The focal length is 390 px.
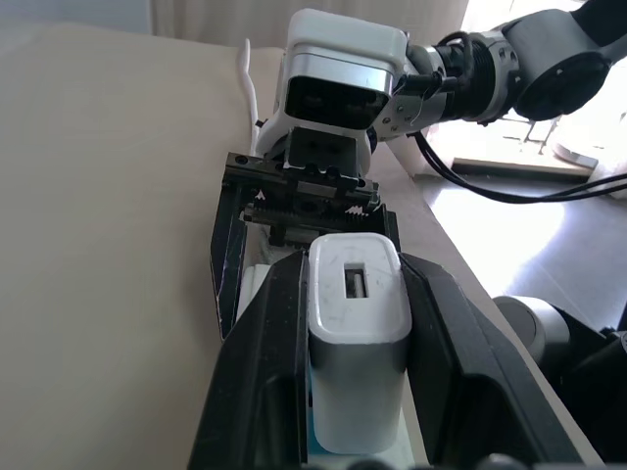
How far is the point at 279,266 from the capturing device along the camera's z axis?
90mm

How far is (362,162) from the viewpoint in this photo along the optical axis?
0.656 ft

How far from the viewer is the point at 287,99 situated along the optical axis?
15.7cm

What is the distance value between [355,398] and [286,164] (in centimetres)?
11.1

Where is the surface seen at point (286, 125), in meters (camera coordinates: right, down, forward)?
(-0.013, -0.054, 0.188)

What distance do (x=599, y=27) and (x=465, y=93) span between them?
0.312 feet

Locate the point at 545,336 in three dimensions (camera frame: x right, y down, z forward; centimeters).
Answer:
(20.3, 8.8, 33.5)

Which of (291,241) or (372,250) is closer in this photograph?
(372,250)

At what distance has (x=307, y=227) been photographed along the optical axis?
0.200 meters

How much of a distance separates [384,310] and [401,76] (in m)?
0.114

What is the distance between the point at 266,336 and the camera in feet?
0.216

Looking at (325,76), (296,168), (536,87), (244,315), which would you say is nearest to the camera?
(244,315)

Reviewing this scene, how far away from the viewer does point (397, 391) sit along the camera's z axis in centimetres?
8.8

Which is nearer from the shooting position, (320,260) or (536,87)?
(320,260)

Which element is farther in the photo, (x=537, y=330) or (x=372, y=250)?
(x=537, y=330)

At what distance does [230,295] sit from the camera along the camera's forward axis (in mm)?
147

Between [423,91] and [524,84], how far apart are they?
0.442ft

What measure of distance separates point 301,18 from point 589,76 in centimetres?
24.1

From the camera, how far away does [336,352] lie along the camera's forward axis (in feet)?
0.257

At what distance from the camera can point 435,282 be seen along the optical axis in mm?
79

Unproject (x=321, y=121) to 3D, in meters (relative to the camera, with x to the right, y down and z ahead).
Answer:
(0.004, -0.052, 0.175)

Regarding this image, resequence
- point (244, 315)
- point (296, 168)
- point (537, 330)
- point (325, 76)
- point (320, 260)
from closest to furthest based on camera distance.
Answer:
point (244, 315)
point (320, 260)
point (325, 76)
point (296, 168)
point (537, 330)

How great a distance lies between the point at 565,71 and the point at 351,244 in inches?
10.18
